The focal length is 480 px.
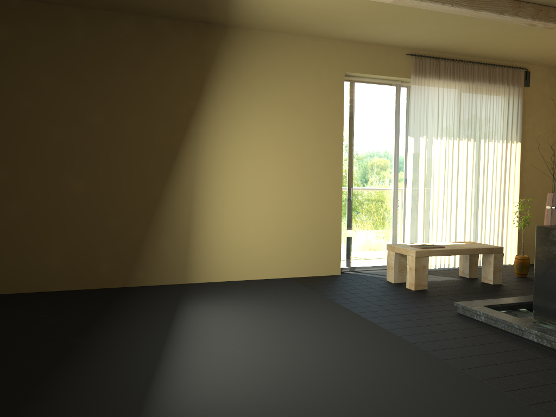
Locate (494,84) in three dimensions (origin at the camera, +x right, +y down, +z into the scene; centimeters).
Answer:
(276, -148, 614)

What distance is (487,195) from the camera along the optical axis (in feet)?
20.2

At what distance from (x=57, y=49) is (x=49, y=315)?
2415 mm

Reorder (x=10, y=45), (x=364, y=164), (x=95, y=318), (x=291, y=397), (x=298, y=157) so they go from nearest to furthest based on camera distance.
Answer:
1. (x=291, y=397)
2. (x=95, y=318)
3. (x=10, y=45)
4. (x=298, y=157)
5. (x=364, y=164)

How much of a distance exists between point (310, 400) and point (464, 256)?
12.2 feet

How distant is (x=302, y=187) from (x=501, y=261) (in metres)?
2.26

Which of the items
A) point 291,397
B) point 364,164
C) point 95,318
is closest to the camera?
point 291,397

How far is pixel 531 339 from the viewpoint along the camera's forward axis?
3294 mm

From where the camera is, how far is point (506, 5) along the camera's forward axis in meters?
4.12

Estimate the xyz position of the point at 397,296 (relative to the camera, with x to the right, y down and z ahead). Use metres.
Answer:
(1.13, 0.89, 4.53)

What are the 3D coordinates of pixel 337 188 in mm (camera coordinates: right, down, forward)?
(684, -149, 5487)

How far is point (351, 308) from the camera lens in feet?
13.3

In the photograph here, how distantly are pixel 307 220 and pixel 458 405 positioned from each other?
3.21m

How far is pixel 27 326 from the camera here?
3.45 m

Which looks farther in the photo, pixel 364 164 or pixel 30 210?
pixel 364 164

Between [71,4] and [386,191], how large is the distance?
3.94 metres

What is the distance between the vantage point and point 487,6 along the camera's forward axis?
4.05 meters

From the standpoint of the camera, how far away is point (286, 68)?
205 inches

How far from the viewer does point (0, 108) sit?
14.2 ft

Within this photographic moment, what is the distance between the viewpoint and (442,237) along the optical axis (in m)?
5.96

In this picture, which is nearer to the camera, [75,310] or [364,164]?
[75,310]

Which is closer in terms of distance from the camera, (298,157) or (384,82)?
(298,157)

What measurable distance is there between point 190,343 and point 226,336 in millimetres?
261
